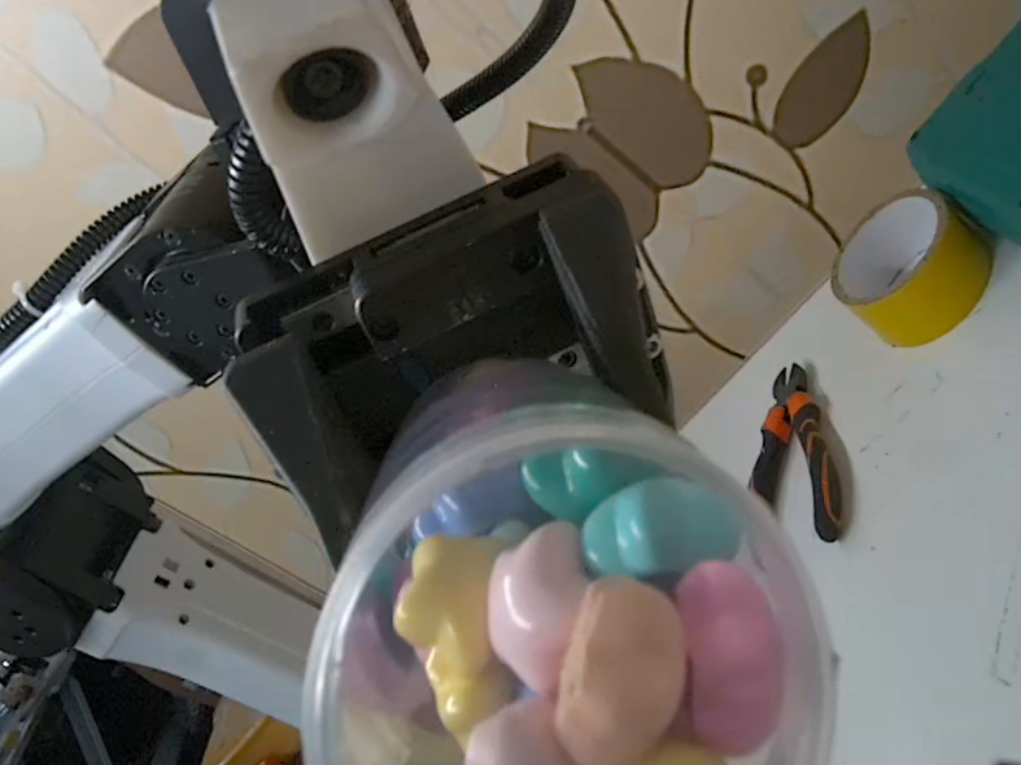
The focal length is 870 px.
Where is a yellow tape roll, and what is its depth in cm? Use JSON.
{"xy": [928, 267], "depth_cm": 53.0}
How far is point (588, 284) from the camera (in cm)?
19.8
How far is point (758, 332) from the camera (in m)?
0.783
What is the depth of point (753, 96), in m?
0.692
